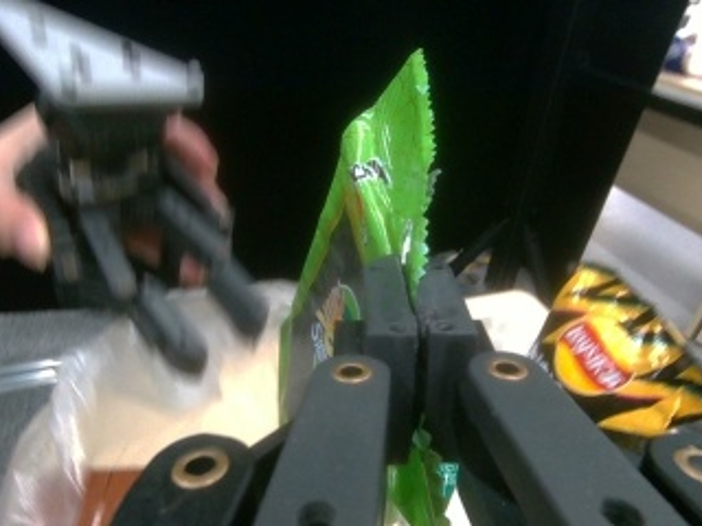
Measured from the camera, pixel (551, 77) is 124cm away.
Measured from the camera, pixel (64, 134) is 21cm away.
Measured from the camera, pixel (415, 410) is 8cm away.
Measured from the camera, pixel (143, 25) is 101cm away.
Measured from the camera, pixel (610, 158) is 121cm away.
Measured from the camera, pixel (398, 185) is 12cm away.
